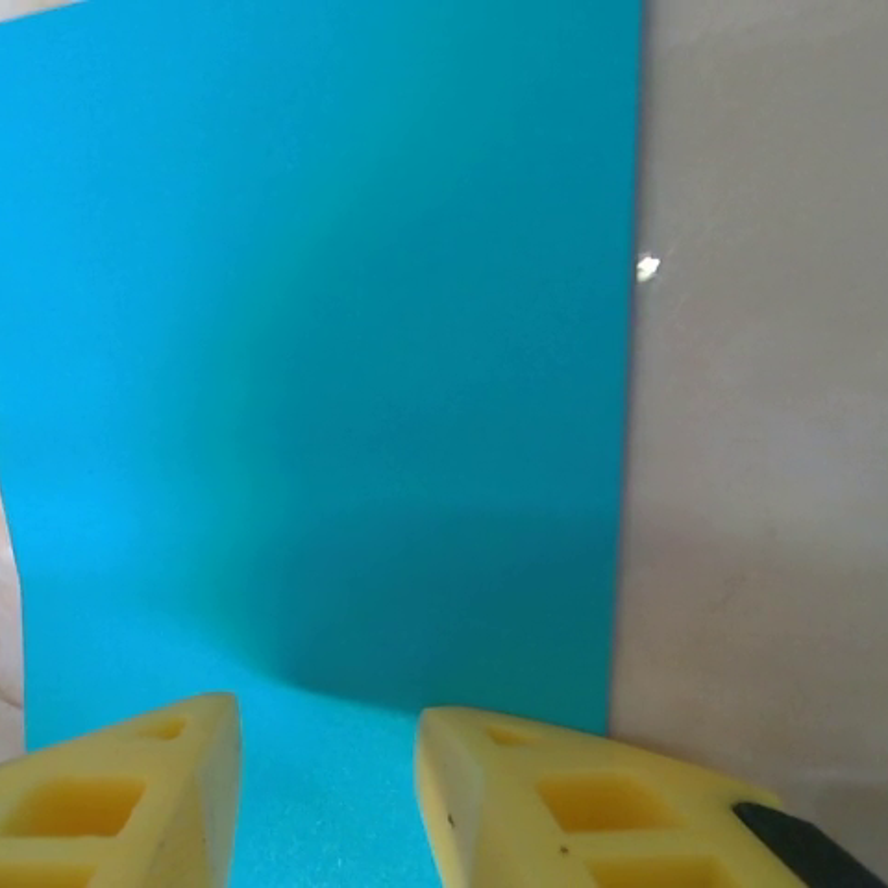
In the pointing direction, the distance still to close between the jaws and the blue sheet at <291, 254> is 13 mm.
The side offset from the fingertips to the blue sheet at <291, 254> works out to 6 mm to the left.
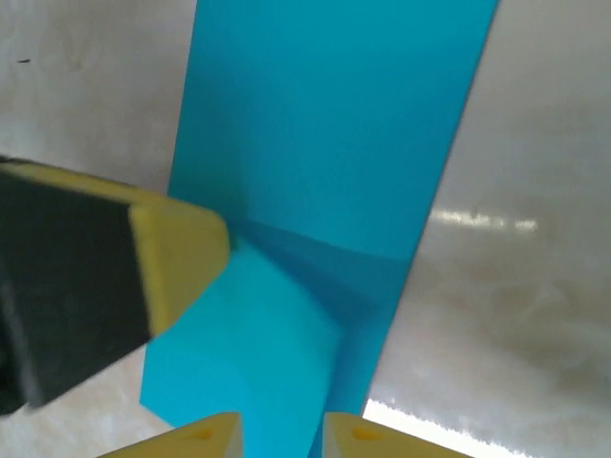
In the pointing direction, the distance still to close between the jaws and the blue paper at <320, 112> is 68 mm.
The side offset from the fingertips to the blue paper at <320, 112> works out to 12 mm to the right.
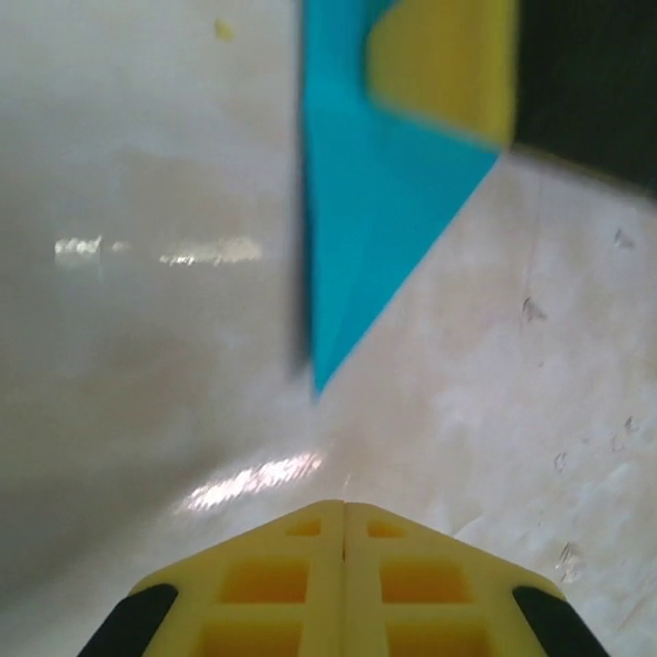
In the pointing direction, the distance still to close between the jaws and the blue paper at <388, 181> is 57 mm.
The side offset from the fingertips to the blue paper at <388, 181> works out to 9 mm to the right.
